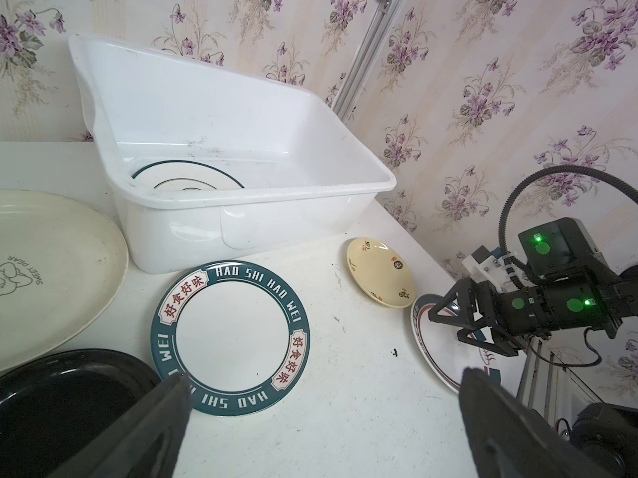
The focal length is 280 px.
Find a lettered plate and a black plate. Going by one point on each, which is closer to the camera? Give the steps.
Lettered plate: at (230, 339), depth ≈ 33.0 cm
Black plate: at (35, 407), depth ≈ 22.1 cm
Depths: 22.1 < 33.0
Answer: black plate
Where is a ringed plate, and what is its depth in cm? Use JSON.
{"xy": [187, 180], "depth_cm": 45.9}
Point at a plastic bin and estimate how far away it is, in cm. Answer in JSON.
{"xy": [176, 227], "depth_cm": 28.7}
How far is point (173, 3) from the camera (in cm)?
44.3
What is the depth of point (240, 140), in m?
0.59
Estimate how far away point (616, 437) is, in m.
0.30
